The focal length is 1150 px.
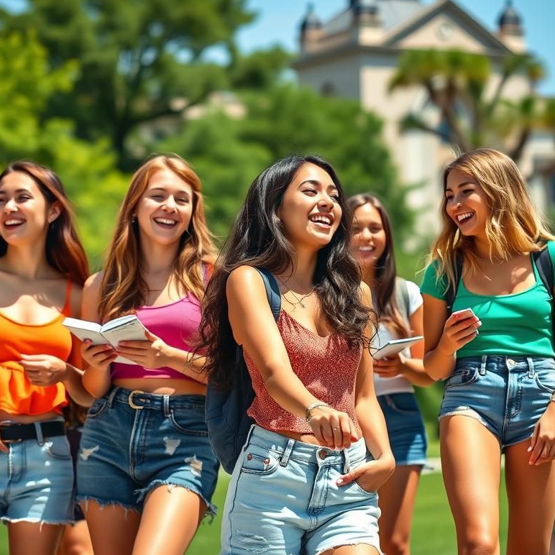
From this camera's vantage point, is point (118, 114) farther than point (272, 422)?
Yes

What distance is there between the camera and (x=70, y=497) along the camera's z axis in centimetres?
485

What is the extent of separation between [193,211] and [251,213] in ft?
3.02

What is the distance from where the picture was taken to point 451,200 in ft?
15.9

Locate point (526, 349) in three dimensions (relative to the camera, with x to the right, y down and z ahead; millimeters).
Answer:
(1000, 287, 4601)

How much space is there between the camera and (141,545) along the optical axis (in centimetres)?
427

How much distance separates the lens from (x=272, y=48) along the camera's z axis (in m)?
52.8

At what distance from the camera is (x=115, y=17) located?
169 feet

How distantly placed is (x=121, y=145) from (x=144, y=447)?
4723 centimetres

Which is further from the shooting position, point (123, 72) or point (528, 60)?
point (123, 72)

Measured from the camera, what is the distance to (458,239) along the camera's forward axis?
4.88 meters

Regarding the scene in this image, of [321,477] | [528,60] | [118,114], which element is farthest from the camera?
[118,114]

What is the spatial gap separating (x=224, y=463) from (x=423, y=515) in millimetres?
8320

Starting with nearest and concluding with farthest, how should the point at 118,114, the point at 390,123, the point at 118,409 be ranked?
the point at 118,409 < the point at 118,114 < the point at 390,123

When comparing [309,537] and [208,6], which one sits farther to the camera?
[208,6]

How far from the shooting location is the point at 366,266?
6149 mm

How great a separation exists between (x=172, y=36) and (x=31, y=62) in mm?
27540

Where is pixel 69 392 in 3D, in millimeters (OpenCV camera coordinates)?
(-876, 486, 4866)

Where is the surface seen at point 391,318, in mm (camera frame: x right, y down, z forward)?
(610, 221, 6158)

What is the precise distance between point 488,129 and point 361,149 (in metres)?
12.1

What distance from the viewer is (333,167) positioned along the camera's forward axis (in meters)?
4.25

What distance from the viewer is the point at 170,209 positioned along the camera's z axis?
4926 millimetres

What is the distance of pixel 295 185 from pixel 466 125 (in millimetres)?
67062
